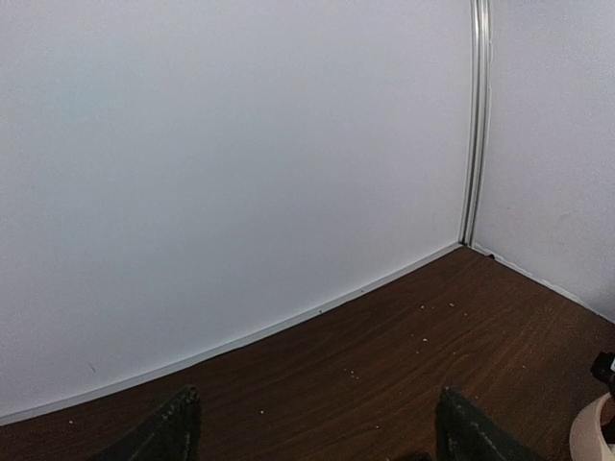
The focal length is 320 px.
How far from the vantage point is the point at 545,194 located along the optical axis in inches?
23.02

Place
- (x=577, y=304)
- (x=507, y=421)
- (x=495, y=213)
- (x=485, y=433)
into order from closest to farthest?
(x=485, y=433)
(x=507, y=421)
(x=577, y=304)
(x=495, y=213)

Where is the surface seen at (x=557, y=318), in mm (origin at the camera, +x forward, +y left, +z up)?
(485, -460, -149)

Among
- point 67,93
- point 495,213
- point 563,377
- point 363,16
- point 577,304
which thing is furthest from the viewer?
point 495,213

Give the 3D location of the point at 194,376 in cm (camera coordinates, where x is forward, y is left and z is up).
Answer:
(44.9, 18.9, -21.3)

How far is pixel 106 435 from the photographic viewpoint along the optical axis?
337 mm

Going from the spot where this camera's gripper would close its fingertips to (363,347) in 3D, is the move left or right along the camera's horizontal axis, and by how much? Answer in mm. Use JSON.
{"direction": "right", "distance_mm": 75}

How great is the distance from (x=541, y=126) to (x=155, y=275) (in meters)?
0.776

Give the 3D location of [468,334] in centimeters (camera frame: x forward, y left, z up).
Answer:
(49.2, -25.9, -16.1)

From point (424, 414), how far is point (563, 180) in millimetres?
545

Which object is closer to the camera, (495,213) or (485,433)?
(485,433)

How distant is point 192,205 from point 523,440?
546 millimetres

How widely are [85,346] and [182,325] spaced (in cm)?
16.6

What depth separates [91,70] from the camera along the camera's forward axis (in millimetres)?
288

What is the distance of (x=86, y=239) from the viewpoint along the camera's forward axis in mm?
355

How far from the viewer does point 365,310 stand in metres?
0.576

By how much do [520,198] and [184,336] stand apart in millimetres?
753

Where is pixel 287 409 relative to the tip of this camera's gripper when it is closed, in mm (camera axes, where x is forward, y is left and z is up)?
(303, 39, -176)

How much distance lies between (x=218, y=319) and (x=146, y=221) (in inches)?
7.97

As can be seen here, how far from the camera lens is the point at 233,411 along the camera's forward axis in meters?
0.393

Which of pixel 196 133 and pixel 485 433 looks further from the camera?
pixel 196 133

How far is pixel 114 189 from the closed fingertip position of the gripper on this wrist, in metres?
0.388

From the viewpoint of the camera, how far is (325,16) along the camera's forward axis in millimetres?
415

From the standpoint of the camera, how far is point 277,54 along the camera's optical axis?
404mm

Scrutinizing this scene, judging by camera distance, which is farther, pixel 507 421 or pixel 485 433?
pixel 507 421

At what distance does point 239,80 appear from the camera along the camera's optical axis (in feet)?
1.288

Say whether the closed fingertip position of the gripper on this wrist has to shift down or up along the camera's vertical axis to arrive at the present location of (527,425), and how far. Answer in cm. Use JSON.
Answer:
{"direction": "down", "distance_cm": 19.5}
